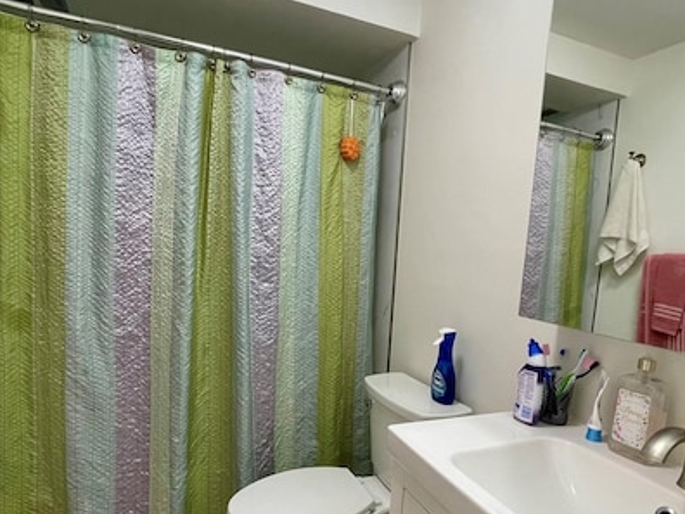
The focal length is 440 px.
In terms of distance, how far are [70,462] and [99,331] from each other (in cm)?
42

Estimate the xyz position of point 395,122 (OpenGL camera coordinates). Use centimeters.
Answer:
(22, 53, -182)

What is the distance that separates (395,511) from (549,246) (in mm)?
717

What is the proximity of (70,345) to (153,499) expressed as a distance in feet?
1.92

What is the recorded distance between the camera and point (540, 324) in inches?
42.2

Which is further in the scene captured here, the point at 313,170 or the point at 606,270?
the point at 313,170

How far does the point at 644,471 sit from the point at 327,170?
4.39ft

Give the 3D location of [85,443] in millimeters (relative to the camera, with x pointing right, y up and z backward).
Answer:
(-805, -596, -1370)

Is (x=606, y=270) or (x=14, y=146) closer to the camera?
(x=606, y=270)

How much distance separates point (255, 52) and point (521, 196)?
1.36 meters

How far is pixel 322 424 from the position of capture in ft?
5.48

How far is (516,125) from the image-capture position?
120 cm

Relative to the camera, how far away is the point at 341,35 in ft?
5.73

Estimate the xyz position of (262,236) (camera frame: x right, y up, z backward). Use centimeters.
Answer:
(-28, 6, -158)

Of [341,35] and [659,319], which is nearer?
[659,319]

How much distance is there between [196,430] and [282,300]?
0.55m

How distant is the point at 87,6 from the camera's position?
5.70 ft

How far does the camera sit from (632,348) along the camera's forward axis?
866 mm

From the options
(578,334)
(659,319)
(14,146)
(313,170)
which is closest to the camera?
(659,319)

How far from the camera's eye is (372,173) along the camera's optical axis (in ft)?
5.74

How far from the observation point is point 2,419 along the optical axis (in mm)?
1319

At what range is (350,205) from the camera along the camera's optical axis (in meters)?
1.73

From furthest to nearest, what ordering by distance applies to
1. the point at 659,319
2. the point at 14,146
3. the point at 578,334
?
1. the point at 14,146
2. the point at 578,334
3. the point at 659,319
